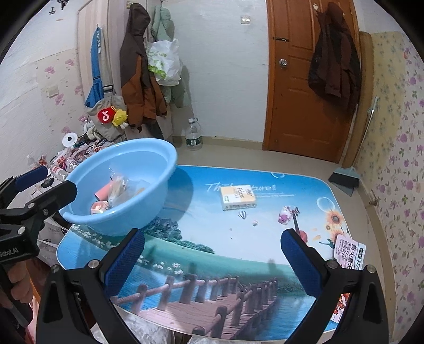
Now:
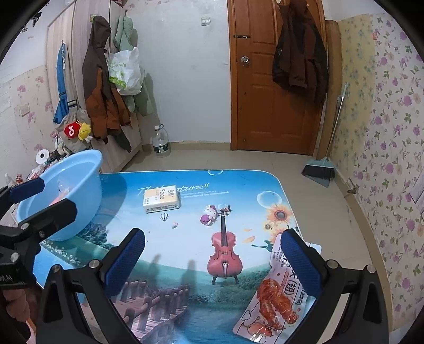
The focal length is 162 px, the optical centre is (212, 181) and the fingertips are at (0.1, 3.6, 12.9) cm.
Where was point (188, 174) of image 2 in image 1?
[252, 174]
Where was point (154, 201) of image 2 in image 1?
[234, 199]
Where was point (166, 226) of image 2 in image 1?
[247, 223]
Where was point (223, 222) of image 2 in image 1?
[295, 221]
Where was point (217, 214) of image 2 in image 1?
[291, 214]
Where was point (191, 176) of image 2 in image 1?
[256, 176]
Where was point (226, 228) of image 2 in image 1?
[298, 227]
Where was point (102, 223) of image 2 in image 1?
[171, 219]
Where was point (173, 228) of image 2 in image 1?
[254, 226]
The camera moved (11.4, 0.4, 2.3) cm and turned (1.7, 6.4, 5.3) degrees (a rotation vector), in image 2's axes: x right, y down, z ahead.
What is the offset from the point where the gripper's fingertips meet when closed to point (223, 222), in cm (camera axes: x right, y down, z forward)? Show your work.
Match in image 1: (295, 221)
Lens distortion: too large to triangulate
Depth by eye ≈ 26.2 cm
Right of the camera = (x − centre x) × depth ÷ focal length = (223 − 212) × 26.2 ÷ 162 = 1.8 cm
Down from the camera = (y − centre y) × depth ÷ focal length = (222 − 181) × 26.2 ÷ 162 = 6.6 cm
Offset = (right, down, depth) − fingertips = (1.8, 6.6, 26.2) − (0.1, 3.6, 12.9) = (1.7, 3.0, 13.3) cm
Between the fingers? no
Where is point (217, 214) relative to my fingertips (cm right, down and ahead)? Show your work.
Match in image 1: (291, 214)
Lens distortion: too large to triangulate
Depth by eye ≈ 27.7 cm
Right of the camera = (x − centre x) × depth ÷ focal length = (217 − 212) × 27.7 ÷ 162 = 0.9 cm
Down from the camera = (y − centre y) × depth ÷ focal length = (214 − 181) × 27.7 ÷ 162 = 5.6 cm
Offset = (right, down, depth) − fingertips = (0.9, 5.6, 27.7) − (0.1, 3.6, 12.9) = (0.8, 2.0, 14.8) cm
Between the fingers? no
